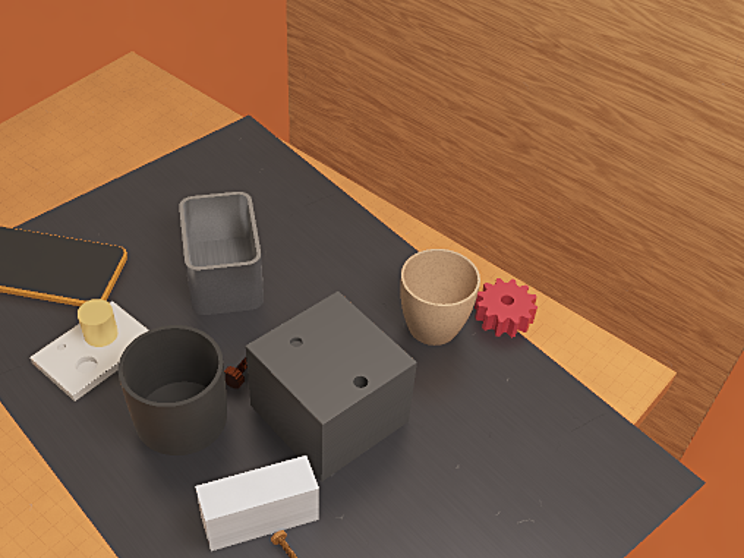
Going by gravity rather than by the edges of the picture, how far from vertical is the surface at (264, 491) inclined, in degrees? 90
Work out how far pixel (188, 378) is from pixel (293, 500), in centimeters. 17
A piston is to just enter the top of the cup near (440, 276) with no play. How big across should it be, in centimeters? 6
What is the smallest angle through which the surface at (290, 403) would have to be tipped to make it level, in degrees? 89
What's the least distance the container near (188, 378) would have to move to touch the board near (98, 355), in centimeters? 4
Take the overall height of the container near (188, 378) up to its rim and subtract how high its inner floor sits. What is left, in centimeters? 7
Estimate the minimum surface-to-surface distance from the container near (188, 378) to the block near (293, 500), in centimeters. 6
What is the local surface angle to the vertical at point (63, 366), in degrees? 90
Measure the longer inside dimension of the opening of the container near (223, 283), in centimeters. 9
